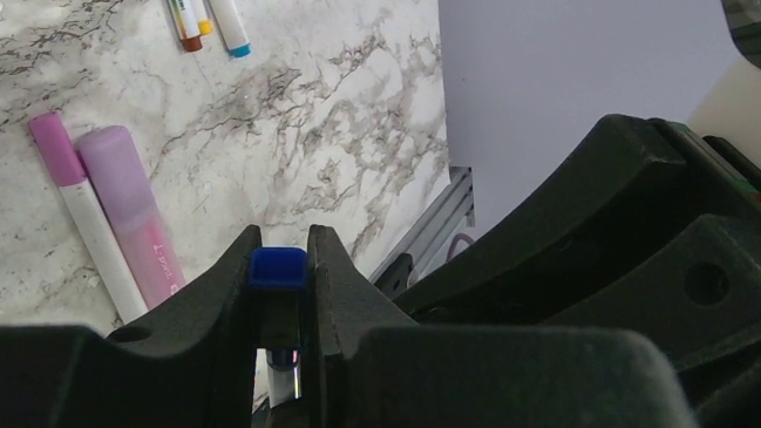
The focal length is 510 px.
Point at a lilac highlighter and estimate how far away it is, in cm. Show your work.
Position in the image: (107, 149)
Opposite edges: (110, 224), (156, 206)
Span in the image = sqrt((156 - 110)^2 + (224 - 206)^2) = 49 px
Physical span ≈ 2.2 cm
Distance from the camera = focal length * physical span / span in the image = 510 * 2.2 / 49 = 22.9 cm
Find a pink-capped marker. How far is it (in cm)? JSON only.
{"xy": [48, 131], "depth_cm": 20.6}
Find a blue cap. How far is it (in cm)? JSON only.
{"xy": [276, 260], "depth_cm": 11.6}
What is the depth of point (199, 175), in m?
0.288
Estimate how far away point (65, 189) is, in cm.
21.6
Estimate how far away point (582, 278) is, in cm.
12.9
